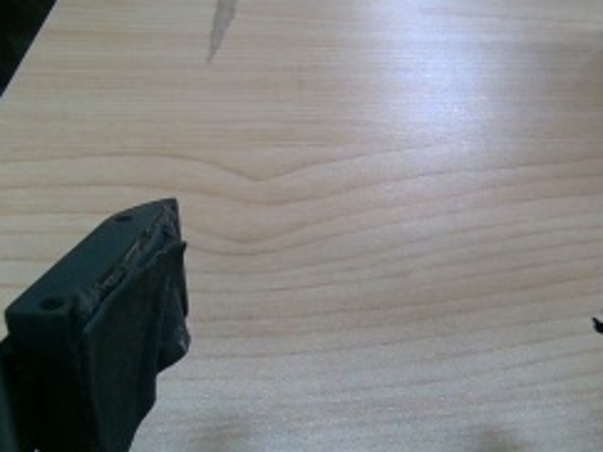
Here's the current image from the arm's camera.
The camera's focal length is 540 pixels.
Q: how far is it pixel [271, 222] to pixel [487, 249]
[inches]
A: 2.5
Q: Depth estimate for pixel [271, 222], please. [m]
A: 0.158
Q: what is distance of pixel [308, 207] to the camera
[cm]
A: 16.2
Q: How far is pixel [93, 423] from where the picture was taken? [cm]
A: 7.0
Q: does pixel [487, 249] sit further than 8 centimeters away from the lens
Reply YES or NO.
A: YES.
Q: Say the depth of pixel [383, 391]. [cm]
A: 12.3
